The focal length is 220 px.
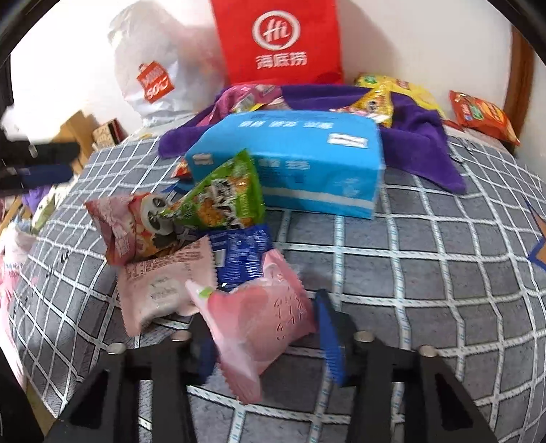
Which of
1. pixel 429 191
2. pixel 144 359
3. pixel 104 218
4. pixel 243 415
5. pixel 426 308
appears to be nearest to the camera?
pixel 144 359

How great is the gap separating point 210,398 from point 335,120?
0.709 ft

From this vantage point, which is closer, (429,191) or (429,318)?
(429,318)

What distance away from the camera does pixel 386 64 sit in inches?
14.12

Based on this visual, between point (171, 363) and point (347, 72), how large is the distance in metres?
0.560

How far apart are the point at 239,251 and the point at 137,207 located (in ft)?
0.277

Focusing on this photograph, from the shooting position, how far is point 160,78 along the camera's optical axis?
0.358 meters

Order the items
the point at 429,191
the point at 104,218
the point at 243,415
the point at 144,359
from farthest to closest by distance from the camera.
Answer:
the point at 429,191 > the point at 104,218 > the point at 243,415 > the point at 144,359

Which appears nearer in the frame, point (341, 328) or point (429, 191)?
point (341, 328)

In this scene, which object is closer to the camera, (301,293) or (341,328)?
(341,328)

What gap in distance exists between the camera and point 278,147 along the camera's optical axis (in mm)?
152

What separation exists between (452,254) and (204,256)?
0.609 feet

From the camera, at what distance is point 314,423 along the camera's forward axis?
0.257 feet

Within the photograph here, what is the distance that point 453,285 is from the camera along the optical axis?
116mm

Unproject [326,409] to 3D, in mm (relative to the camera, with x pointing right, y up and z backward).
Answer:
(28, -97, -82)

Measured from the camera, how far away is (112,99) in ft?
1.877

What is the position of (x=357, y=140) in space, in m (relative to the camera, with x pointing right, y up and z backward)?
(0.060, 0.058, -0.143)

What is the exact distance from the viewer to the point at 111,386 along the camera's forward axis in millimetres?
40

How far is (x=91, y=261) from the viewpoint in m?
0.173

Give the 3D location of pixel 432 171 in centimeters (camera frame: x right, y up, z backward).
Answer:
(16.3, 5.5, -18.3)

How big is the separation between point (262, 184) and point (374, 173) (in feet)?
0.278

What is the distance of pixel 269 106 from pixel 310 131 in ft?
0.506

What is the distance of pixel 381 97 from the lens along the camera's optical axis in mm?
249
